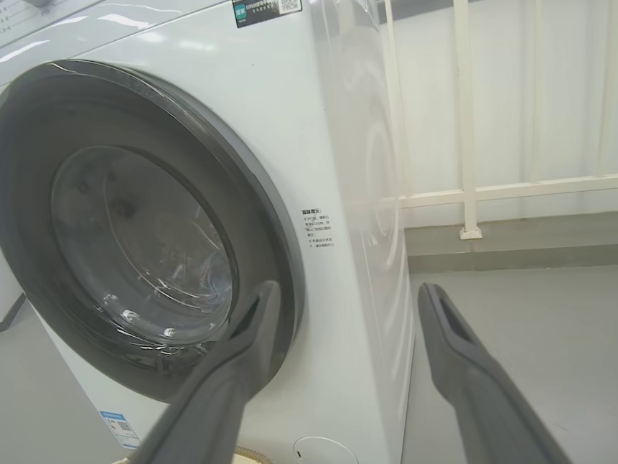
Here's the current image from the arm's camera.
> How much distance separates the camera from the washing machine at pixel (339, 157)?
0.358 metres
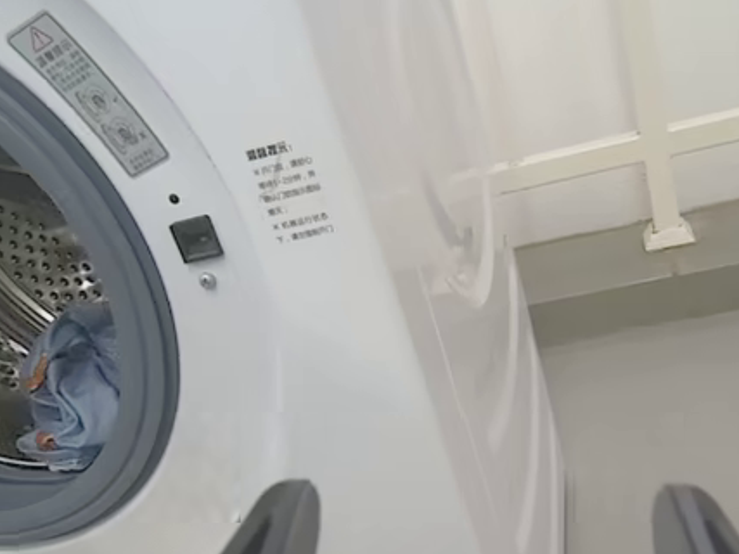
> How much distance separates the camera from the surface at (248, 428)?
0.474 metres
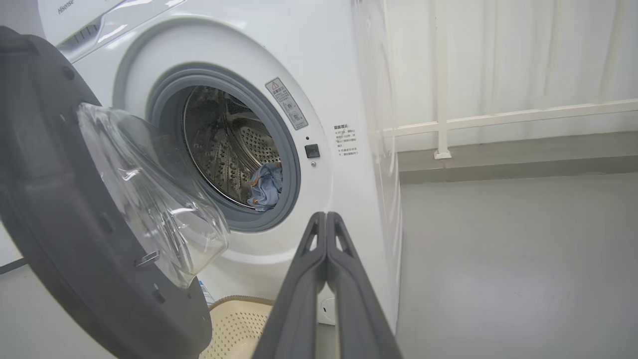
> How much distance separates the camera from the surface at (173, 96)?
0.427 metres
